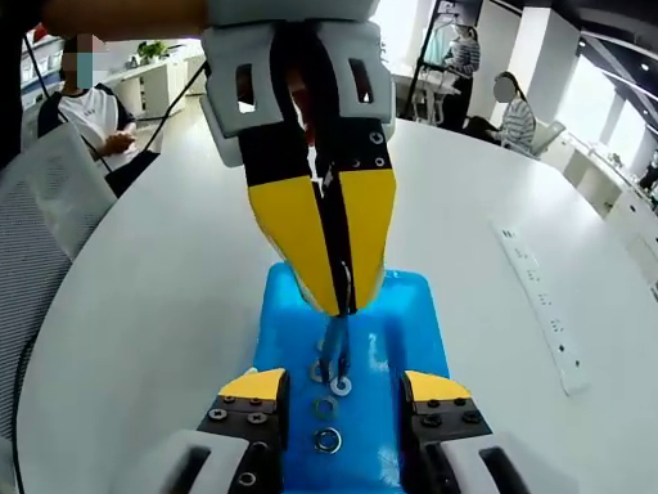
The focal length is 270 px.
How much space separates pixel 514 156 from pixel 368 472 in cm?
90.4

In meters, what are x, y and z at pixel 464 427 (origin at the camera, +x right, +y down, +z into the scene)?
(0.040, 0.055, 0.061)

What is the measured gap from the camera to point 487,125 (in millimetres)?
1620

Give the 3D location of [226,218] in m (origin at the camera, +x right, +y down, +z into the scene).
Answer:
(-0.122, -0.035, 0.307)

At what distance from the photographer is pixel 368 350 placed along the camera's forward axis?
0.207m

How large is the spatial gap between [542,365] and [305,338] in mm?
249

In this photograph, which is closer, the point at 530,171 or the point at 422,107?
the point at 530,171

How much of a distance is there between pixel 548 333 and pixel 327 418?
0.871 feet

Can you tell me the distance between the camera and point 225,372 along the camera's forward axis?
0.182 m

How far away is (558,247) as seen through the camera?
0.356m

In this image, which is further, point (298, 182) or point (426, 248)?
point (426, 248)

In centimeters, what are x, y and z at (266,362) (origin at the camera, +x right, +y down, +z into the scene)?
(-4.1, 7.4, 16.1)

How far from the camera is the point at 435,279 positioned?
27.5 centimetres

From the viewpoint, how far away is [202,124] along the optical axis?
53.5 cm

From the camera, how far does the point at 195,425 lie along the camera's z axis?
5.78 inches

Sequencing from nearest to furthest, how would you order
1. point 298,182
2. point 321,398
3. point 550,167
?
point 298,182 → point 321,398 → point 550,167

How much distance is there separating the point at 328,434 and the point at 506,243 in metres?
0.348

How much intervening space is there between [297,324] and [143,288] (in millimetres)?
160

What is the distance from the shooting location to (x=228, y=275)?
0.817 feet

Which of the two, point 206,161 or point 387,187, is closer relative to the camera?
point 387,187

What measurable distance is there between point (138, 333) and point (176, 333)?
41 mm

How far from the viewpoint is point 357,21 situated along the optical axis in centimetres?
9.6

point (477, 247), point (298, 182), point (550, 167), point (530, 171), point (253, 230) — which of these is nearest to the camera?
point (298, 182)
